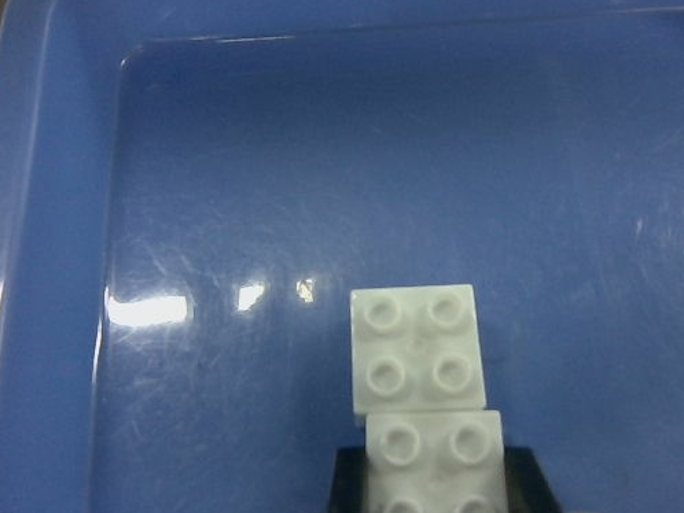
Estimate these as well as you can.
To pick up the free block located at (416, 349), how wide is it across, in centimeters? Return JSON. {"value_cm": 3.2}
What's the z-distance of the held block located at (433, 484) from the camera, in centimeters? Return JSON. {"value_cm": 14.4}
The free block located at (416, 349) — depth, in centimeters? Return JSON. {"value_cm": 15.8}
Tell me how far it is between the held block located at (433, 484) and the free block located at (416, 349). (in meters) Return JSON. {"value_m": 0.032}
